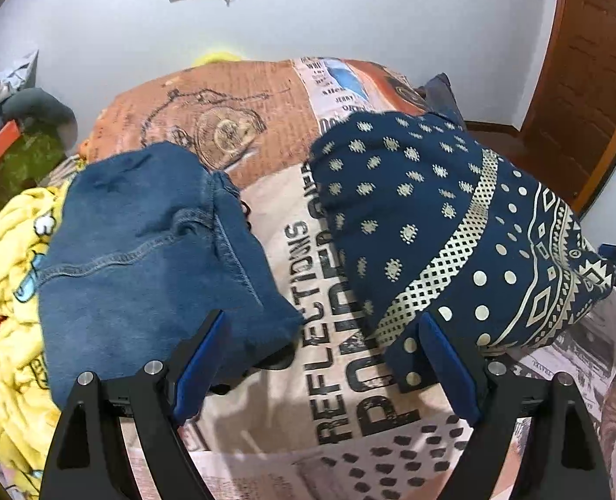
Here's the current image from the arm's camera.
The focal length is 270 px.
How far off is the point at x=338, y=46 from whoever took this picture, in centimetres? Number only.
100.3
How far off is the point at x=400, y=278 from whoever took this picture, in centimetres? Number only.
14.2
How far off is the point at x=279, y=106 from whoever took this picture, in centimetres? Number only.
43.4
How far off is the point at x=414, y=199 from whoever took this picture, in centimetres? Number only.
15.5
